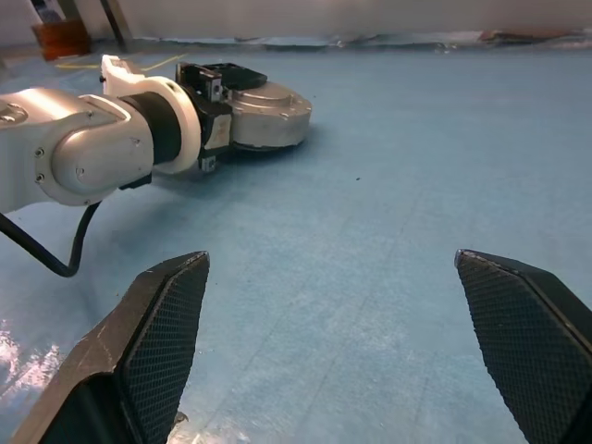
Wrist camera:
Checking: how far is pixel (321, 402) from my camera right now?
153 millimetres
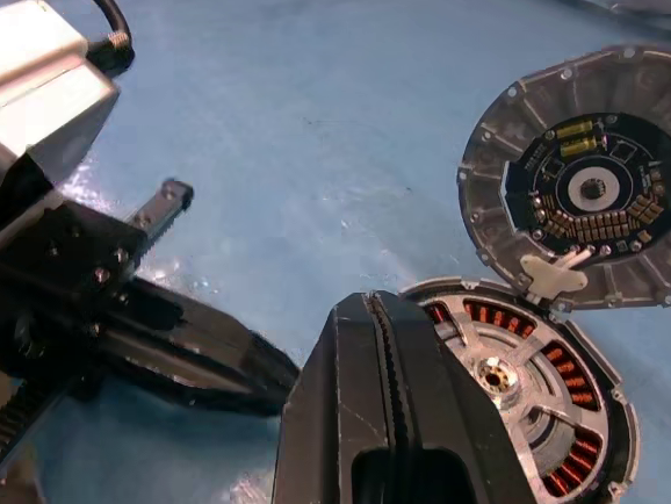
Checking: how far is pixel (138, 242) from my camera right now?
149 millimetres
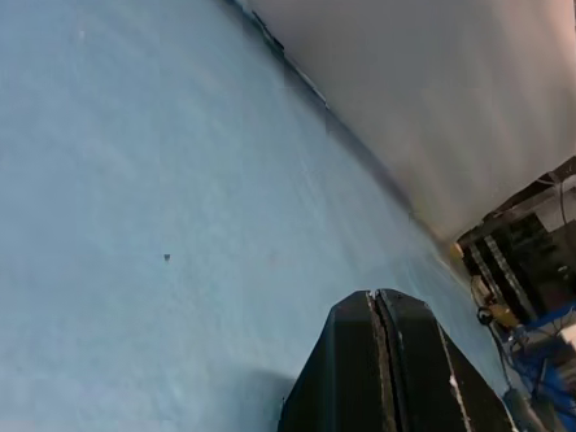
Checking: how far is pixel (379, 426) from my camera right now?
65 millimetres
